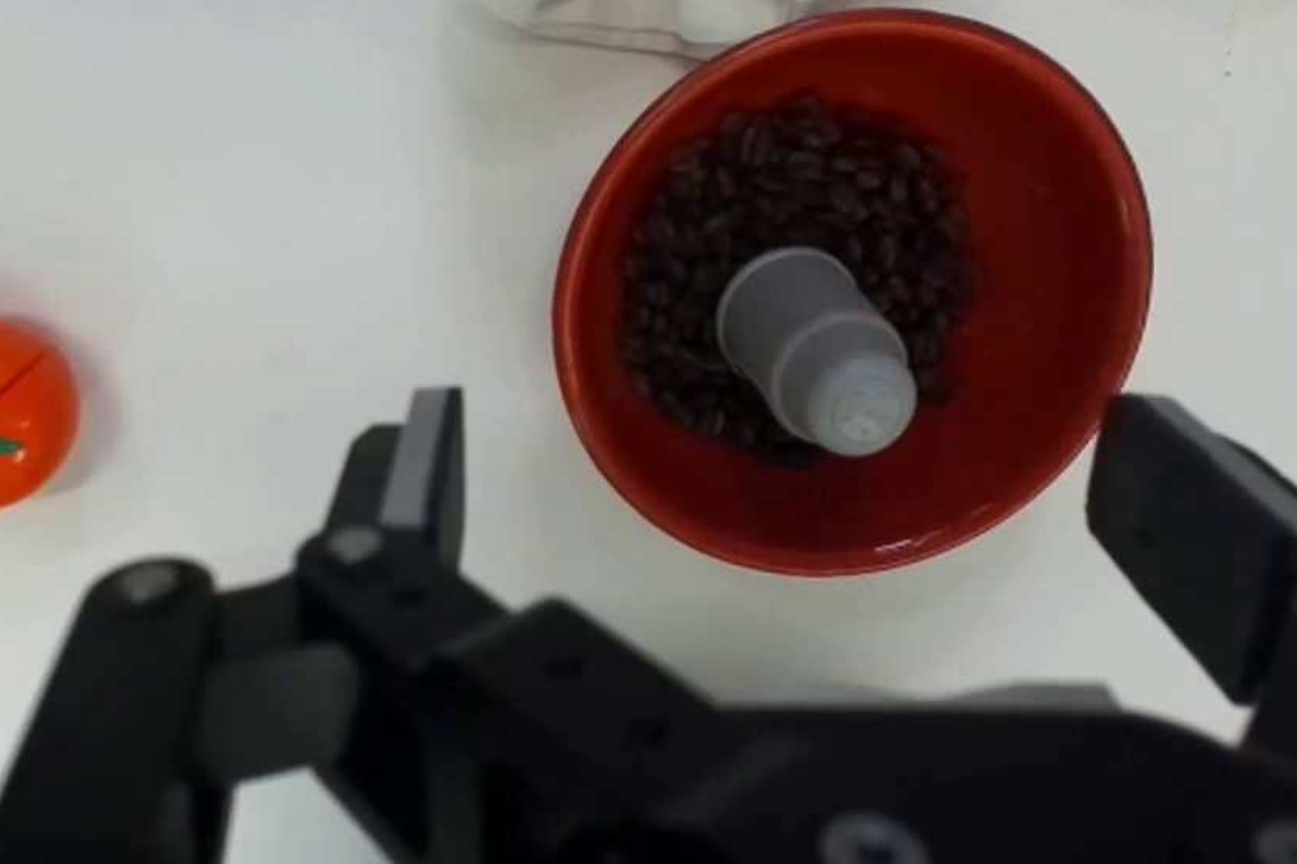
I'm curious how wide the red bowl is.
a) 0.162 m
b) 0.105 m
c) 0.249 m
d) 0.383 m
a
